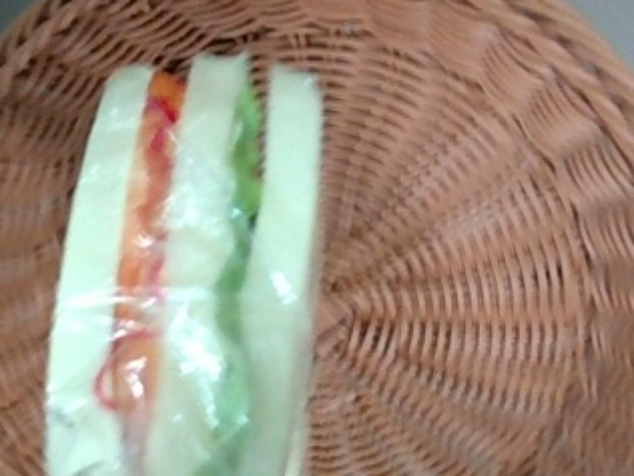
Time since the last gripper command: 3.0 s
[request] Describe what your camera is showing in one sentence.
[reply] A sandwich in clear plastic wrap, with orange-red and green fillings between slices of white bread, lies in a brown woven basket.
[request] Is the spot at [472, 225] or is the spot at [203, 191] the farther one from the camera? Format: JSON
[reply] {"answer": "spot at [472, 225]"}
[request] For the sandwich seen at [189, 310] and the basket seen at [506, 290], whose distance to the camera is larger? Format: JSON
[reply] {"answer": "basket"}
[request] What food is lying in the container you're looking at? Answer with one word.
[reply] Sandwich
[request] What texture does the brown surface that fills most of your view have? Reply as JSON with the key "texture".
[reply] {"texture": "woven"}
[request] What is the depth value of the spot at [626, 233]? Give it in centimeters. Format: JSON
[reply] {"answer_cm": 25.8}
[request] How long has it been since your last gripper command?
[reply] 3.0 seconds
